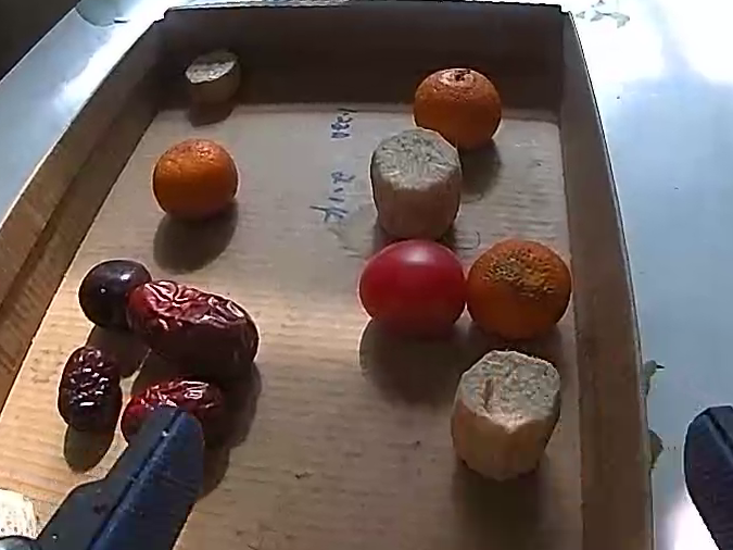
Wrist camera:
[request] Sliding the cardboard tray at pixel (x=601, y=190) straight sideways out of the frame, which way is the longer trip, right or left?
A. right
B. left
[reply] B
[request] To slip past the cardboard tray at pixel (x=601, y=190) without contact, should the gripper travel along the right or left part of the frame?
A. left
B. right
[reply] A
